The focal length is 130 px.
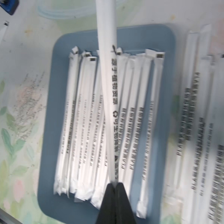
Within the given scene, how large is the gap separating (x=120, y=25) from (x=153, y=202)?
0.892 feet

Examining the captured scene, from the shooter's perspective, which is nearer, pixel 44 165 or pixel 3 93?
pixel 44 165

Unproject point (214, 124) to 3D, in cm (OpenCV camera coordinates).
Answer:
(13.9, 1.6, 17.2)

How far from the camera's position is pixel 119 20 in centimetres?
22.7

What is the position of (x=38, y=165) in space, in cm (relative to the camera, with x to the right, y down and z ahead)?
(-15.1, 10.2, 25.5)

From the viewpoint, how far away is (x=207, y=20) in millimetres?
186

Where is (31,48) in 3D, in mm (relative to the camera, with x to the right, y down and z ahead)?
(-181, -132, 284)

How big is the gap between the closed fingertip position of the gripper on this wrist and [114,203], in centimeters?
2.1

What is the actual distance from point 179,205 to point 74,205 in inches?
6.35

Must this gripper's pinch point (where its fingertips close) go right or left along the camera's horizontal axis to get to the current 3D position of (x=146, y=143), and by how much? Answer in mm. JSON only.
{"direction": "right", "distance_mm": 52}

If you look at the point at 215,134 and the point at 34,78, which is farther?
the point at 34,78

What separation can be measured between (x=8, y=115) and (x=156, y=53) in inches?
13.23

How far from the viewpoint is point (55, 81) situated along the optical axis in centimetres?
21.8

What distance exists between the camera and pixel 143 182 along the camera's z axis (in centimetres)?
18.4

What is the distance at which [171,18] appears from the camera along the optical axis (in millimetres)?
201

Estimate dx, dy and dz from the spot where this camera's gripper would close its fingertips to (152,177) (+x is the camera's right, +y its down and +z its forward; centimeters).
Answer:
(6.0, 3.7, 9.0)

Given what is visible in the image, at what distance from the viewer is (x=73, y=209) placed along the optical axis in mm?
201

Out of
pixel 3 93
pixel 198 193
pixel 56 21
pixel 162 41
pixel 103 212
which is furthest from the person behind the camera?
pixel 3 93

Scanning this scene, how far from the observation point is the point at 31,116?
270mm

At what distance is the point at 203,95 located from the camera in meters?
0.178

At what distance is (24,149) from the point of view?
268 millimetres

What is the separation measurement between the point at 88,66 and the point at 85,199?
212mm

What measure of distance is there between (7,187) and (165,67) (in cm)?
39.5

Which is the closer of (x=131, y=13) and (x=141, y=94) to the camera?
(x=141, y=94)

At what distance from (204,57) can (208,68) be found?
15mm

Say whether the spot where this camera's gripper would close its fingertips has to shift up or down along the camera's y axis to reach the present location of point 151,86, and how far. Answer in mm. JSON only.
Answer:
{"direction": "up", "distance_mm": 89}

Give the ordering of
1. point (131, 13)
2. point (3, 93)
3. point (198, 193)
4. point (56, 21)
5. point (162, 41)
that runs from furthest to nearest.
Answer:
point (3, 93)
point (56, 21)
point (131, 13)
point (162, 41)
point (198, 193)
